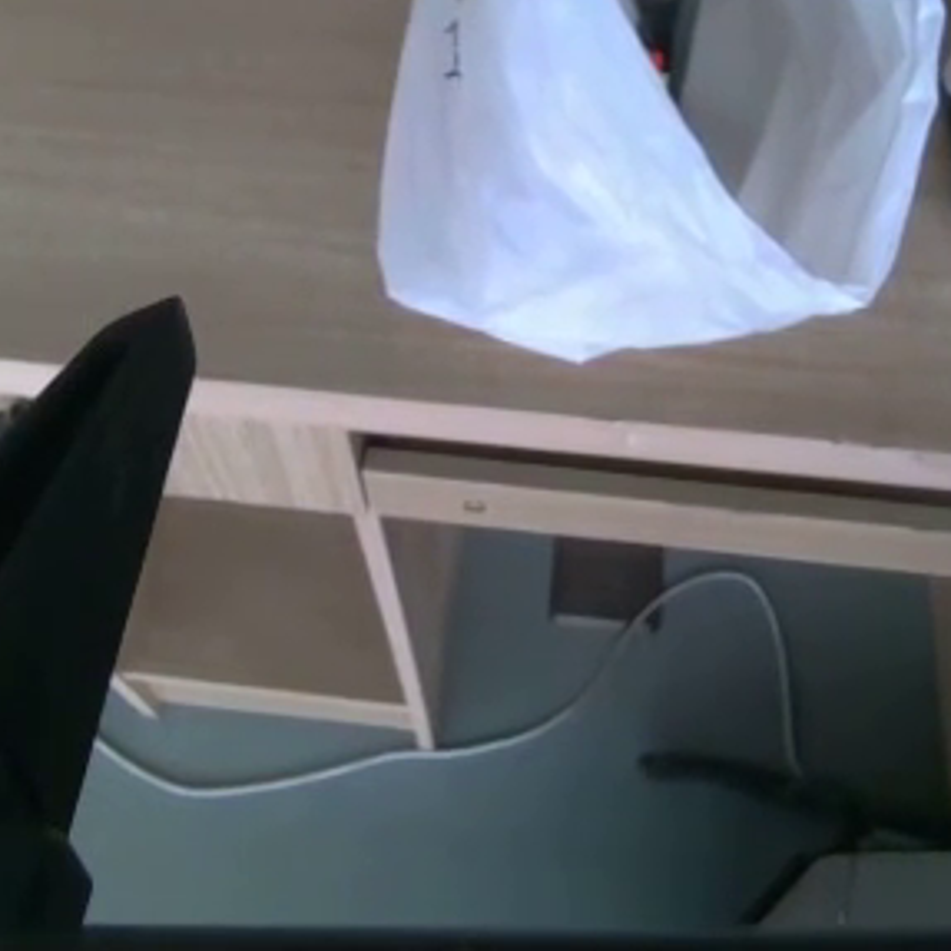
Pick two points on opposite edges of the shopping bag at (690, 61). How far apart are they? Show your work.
True span ≈ 20.7 cm
Endpoints: (405, 32), (936, 86)
Span in the image = sqrt((936 - 405)^2 + (86 - 32)^2) = 534 px
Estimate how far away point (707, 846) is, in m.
0.975
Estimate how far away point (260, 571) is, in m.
1.006
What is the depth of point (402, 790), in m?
1.004
